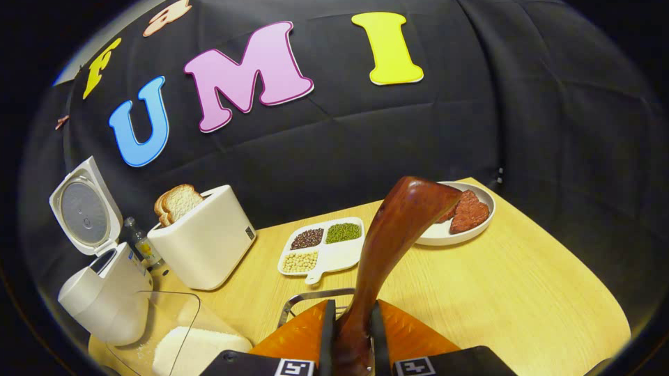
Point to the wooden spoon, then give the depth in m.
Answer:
(391, 232), 0.092 m

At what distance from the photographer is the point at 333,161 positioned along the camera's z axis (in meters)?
0.608

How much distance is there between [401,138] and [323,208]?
319 millimetres

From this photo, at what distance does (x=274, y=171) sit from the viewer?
612mm

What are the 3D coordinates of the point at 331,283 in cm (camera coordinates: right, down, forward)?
(-0.6, 15.8, 30.1)

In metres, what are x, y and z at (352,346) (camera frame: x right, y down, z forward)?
(0.008, 0.097, 0.093)

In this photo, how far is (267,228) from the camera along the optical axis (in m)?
0.553

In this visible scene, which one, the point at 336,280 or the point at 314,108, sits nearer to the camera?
the point at 336,280

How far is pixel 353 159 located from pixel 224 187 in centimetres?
34.2

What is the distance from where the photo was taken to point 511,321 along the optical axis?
5.23 inches

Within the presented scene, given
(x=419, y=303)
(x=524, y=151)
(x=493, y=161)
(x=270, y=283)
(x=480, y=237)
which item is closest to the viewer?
(x=419, y=303)

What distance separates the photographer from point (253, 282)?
0.352m

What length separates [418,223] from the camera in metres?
0.088

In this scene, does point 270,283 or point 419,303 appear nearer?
point 419,303

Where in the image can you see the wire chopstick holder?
[306, 296]

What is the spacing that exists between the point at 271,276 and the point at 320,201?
0.325 meters

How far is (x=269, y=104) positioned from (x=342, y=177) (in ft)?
1.009

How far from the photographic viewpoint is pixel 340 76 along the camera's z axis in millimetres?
532

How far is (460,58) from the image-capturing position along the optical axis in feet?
1.642

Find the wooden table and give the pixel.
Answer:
[517,295]
